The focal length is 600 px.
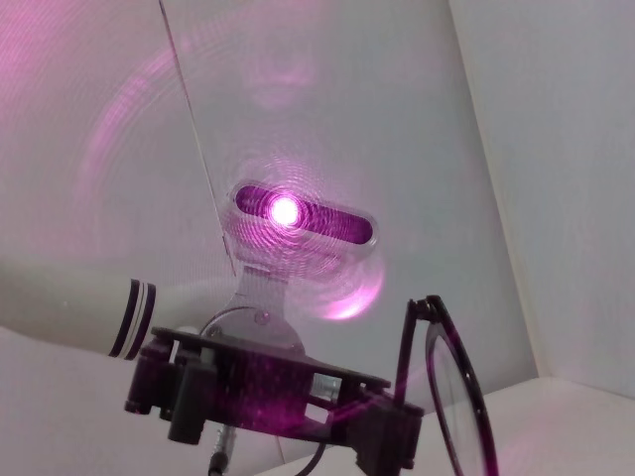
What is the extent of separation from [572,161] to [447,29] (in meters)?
0.25

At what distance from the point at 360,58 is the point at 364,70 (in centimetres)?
1.6

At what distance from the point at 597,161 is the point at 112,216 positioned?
0.51 meters

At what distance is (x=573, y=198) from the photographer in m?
0.63

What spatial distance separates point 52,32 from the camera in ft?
2.15

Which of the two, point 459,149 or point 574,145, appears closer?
point 574,145

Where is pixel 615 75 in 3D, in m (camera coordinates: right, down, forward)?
(0.262, -0.147, 0.546)

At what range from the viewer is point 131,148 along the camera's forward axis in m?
0.68

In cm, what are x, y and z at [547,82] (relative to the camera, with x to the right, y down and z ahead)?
(23.1, -16.3, 62.8)

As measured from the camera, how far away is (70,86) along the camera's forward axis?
665 mm

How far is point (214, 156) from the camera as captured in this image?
2.304 ft

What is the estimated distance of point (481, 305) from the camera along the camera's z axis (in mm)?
782

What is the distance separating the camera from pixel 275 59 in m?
0.71

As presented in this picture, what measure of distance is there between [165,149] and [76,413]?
1.019 feet

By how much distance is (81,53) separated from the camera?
2.180 feet

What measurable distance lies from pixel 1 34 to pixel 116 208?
21.8 cm

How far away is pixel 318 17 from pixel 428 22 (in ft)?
0.45

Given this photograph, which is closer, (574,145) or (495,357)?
(574,145)

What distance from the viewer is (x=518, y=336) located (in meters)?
0.78

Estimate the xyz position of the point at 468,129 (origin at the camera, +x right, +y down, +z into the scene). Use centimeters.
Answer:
(18.4, -14.0, 76.7)
